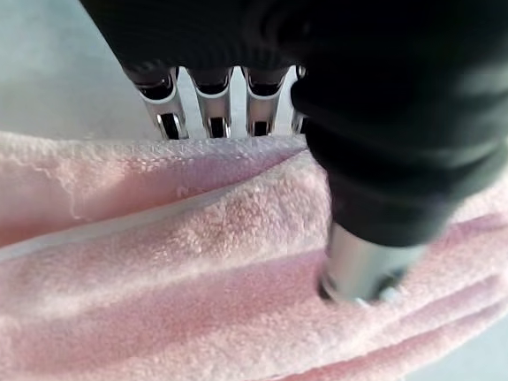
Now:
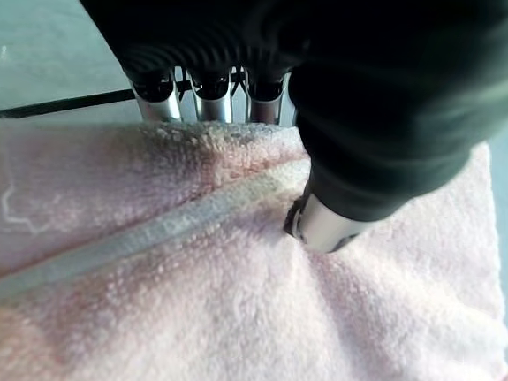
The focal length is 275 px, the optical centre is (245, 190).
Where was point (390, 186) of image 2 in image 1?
on the gripper
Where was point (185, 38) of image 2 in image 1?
on the gripper
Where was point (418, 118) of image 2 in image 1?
on the gripper
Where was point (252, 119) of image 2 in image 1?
on the gripper
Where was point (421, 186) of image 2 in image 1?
on the gripper
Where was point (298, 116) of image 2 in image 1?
on the gripper
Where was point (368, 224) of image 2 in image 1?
on the gripper
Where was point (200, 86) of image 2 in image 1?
on the gripper
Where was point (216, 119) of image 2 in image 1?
moved
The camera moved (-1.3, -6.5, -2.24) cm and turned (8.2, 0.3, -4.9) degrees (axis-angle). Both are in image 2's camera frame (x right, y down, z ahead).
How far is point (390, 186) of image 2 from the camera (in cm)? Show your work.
Match in image 1: it moves with the camera, so can't triangulate
Depth by eye ~ 6.5 cm
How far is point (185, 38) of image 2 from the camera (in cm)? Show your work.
Match in image 1: it moves with the camera, so can't triangulate
Depth by eye ~ 7.0 cm
